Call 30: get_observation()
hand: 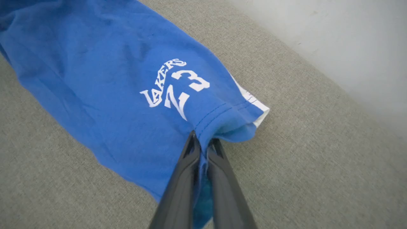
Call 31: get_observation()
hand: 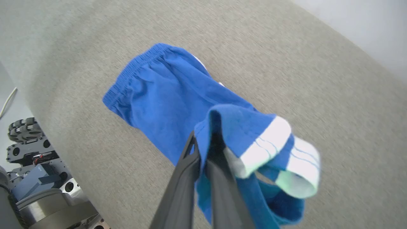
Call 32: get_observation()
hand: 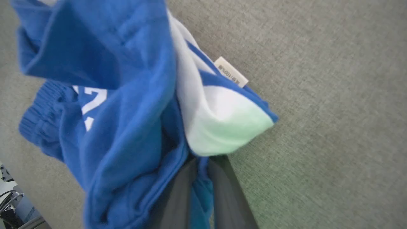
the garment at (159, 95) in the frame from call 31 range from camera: 19.2 cm.
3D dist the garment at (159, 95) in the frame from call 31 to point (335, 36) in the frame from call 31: 32.4 cm.
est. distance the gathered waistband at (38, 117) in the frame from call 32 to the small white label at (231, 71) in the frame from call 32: 14.6 cm.
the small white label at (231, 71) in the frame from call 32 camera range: 12.5 cm.
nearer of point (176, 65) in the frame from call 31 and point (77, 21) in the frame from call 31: Point (176, 65) in the frame from call 31.
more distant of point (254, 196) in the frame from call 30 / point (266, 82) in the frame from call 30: Point (266, 82) in the frame from call 30.
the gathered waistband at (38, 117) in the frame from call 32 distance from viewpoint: 10.7 cm.
